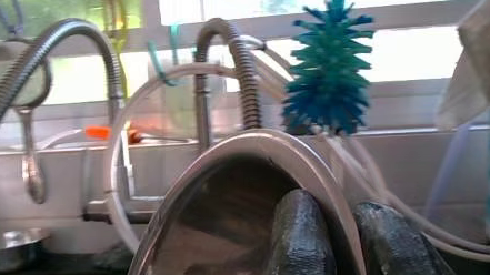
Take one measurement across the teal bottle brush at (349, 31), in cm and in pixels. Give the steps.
Real size ≈ 4.7 cm
Edges: (305, 29), (373, 33)
Size in the image = √((373 − 305)² + (33 − 29)²) = 68 px
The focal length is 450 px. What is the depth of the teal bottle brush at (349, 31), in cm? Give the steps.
Distance from the camera = focal length × real size ÷ size in the image = 450 × 4.7 ÷ 68 = 31.1 cm
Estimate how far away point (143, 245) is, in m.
0.182
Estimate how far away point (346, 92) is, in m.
0.300
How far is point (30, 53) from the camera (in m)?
0.339
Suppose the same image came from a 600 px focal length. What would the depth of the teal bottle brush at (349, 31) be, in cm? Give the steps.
Distance from the camera = focal length × real size ÷ size in the image = 600 × 4.7 ÷ 68 = 41.5 cm
